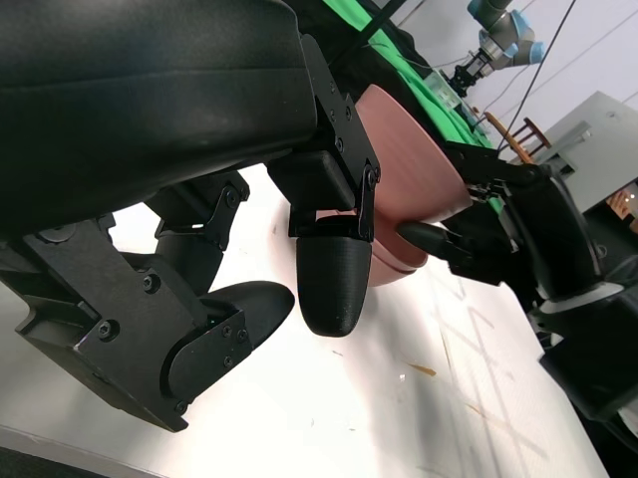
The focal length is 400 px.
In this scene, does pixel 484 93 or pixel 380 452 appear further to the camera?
pixel 484 93

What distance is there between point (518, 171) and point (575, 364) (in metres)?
0.121

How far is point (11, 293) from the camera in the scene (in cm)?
15.9

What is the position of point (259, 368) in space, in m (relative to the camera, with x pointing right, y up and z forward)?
(-0.037, -0.075, 0.227)

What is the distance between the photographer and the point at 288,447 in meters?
0.209

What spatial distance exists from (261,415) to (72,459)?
90 millimetres

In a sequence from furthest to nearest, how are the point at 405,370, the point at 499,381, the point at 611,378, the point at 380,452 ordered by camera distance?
the point at 499,381 → the point at 405,370 → the point at 380,452 → the point at 611,378

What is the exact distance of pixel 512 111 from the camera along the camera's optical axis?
7.182 ft

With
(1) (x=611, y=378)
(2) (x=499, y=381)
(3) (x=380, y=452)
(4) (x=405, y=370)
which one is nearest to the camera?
(1) (x=611, y=378)

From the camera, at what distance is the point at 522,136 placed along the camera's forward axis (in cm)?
133.3

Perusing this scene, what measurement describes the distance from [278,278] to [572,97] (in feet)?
8.331

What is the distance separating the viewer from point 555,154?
64.68 inches

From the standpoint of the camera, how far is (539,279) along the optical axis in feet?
0.866

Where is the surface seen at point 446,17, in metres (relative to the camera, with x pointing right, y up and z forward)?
(0.637, 1.163, 2.052)

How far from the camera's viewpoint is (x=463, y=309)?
0.541 metres

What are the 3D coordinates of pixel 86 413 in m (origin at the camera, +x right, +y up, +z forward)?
(-0.093, -0.068, 0.152)

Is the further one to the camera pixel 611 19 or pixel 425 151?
pixel 611 19

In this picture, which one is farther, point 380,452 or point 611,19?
point 611,19

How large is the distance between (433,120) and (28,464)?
1.012m

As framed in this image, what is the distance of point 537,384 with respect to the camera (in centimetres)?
57.6

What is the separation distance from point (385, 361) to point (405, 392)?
2.8cm

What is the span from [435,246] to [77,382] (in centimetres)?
24.5

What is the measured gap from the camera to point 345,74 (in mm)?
992
